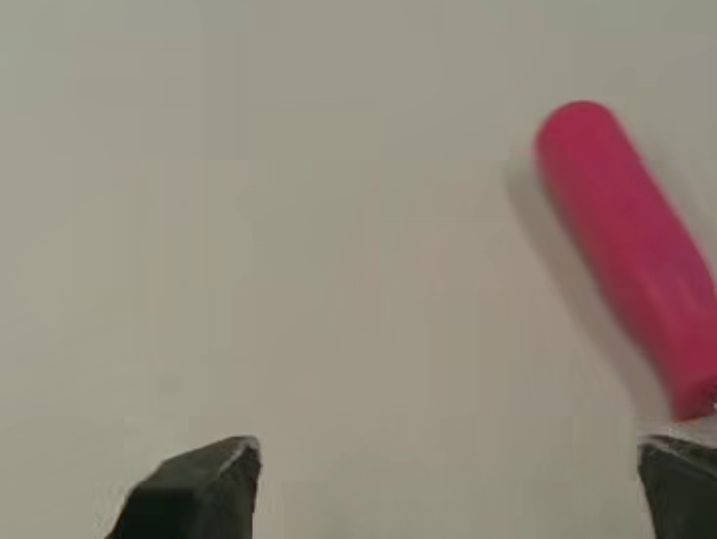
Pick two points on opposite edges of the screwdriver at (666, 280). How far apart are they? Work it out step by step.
True size ≈ 2.3 cm
Edges: (612, 313), (705, 258)
Size in the image = √((705 − 612)² + (313 − 258)²) = 108 px
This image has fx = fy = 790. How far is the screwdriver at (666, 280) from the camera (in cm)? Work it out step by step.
Distance = focal length × true size / size in the image = 790 × 2.3 / 108 = 16.8 cm
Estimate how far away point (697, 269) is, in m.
0.168
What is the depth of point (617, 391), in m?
0.166
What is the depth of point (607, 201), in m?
0.181
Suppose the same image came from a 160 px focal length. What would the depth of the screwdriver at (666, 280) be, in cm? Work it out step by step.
Distance = focal length × true size / size in the image = 160 × 2.3 / 108 = 3.4 cm
